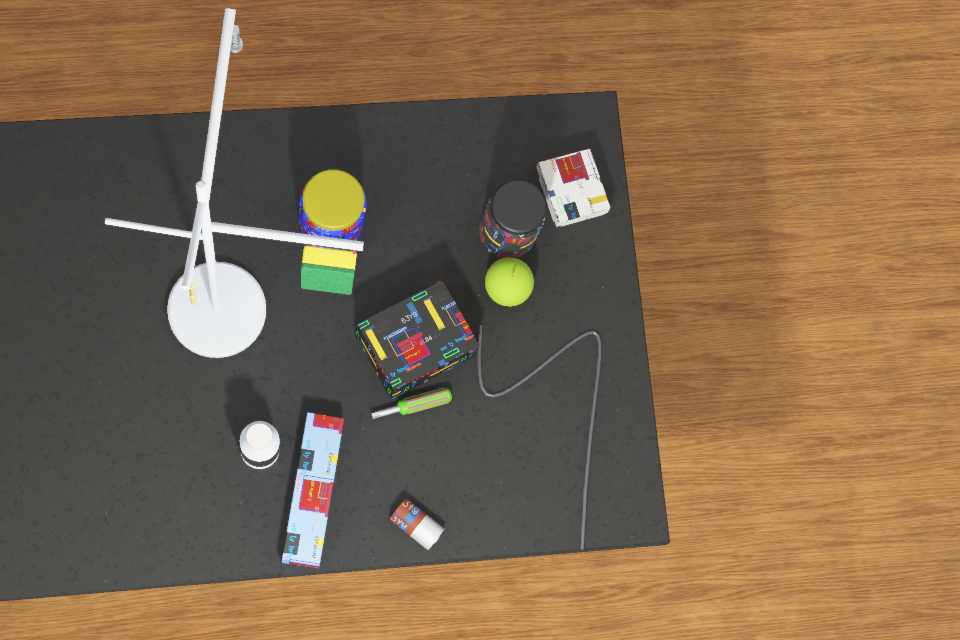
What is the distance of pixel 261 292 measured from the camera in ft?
7.391

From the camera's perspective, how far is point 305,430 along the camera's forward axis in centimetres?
219.3

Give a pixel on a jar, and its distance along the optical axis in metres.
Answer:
(513, 219), 2.202 metres

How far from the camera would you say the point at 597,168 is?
92.74 inches

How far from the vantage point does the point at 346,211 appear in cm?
220.0

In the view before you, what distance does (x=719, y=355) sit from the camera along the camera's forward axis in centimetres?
294.2

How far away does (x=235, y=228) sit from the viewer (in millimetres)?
1893

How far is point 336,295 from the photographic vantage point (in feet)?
7.467

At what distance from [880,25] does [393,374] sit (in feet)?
4.432

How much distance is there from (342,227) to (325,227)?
0.021m

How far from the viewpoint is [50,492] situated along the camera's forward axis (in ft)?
7.146

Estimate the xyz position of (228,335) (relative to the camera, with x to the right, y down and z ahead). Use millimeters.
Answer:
(-313, 19, 2234)

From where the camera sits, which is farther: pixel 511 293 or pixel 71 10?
pixel 71 10

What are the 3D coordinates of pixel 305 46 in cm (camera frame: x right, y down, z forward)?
(-29.1, -45.5, 299.1)

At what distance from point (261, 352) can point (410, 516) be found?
0.922 feet

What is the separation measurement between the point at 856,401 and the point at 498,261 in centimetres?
93.0

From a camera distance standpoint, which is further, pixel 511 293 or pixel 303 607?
pixel 303 607
